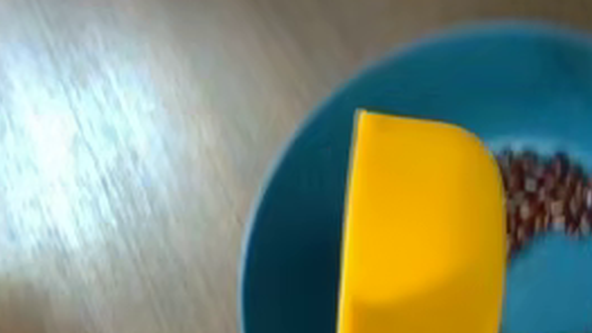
Please tell me the depth of the surface at (464, 95) as seen from the camera. Give it in m. No need to be exact. Answer in JSON.
=> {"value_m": 0.27}
I need the depth offset of the surface at (176, 102) relative to the surface at (250, 298), please. Give it in m. No need to be exact. Answer in JSON.
=> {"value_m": 0.17}
With the surface at (383, 12) as zero, what's the depth of the surface at (156, 84) in m? No need to be exact. Answer in JSON.
=> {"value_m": 0.06}
Depth reading at the surface at (95, 104) in m? No need to be exact. Answer in JSON.
=> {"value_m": 0.47}
Give me the depth of the surface at (41, 221). Give it in m. No need to be exact. Answer in JSON.
=> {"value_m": 0.47}
How far off is the surface at (176, 102) from the surface at (250, 298) in m? No need to be exact. Answer in JSON.
=> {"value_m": 0.20}
